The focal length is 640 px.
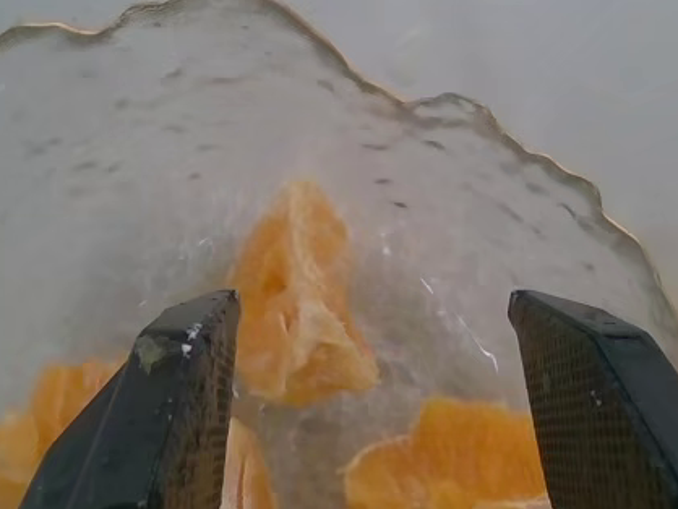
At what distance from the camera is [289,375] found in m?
0.148

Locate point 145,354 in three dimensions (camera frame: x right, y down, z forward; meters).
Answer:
(-0.023, 0.012, 0.076)

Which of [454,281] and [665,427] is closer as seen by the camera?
[665,427]

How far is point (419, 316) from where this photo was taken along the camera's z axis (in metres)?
0.164

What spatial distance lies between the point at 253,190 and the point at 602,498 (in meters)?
0.118

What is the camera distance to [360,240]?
169 millimetres

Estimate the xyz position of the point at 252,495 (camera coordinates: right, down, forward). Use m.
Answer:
(-0.019, 0.053, 0.139)

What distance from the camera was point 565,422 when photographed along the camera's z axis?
0.284 ft

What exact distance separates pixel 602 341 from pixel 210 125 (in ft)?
0.406

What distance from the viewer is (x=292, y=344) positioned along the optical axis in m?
0.148

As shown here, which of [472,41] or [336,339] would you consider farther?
[472,41]

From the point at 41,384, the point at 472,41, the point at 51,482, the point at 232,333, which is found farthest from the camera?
the point at 472,41

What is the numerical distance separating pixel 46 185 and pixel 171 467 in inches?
4.73

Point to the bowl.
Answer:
(42, 162)

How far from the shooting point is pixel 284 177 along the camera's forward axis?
0.174m

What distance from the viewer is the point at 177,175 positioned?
0.169 m

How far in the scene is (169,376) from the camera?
0.072 metres
